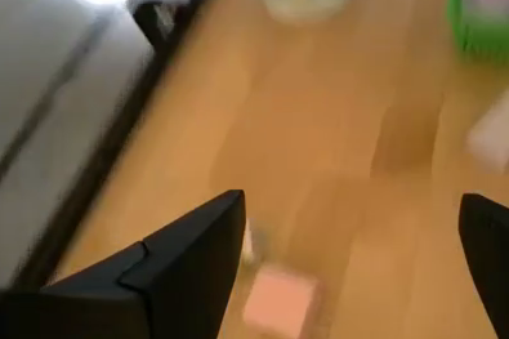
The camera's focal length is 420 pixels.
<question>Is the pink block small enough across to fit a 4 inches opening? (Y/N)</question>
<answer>Y</answer>
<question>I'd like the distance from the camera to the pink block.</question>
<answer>Roughly 11.1 inches</answer>
